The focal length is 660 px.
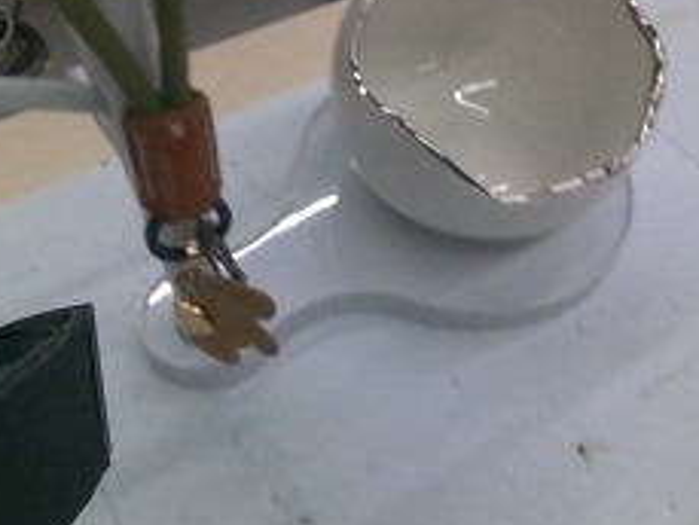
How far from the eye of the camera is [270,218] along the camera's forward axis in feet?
1.042

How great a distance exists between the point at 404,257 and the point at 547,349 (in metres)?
0.076

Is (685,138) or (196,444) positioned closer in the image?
(196,444)

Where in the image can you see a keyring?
(181,160)

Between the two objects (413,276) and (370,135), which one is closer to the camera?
(370,135)

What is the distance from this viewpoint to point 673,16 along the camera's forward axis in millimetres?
434

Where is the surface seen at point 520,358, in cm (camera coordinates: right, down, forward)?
(7.5, 4.2, 28.9)

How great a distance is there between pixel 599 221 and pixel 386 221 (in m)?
0.103

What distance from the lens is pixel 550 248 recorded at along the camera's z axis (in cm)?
30.7

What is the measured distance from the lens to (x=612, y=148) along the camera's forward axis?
27.8 cm

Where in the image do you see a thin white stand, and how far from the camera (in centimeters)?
(114, 22), 15.6 centimeters

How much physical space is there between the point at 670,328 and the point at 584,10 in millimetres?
147

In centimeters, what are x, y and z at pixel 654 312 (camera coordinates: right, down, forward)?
(14.1, 2.3, 30.4)

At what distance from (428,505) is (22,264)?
0.213m

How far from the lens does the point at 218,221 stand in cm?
21.2

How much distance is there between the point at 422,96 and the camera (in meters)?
0.320

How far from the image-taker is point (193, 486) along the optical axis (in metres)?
0.253

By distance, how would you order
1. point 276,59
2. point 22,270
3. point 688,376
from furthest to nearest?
point 276,59
point 22,270
point 688,376

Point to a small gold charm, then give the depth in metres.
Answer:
(224, 312), 0.234 metres

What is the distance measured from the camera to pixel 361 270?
29.8 cm
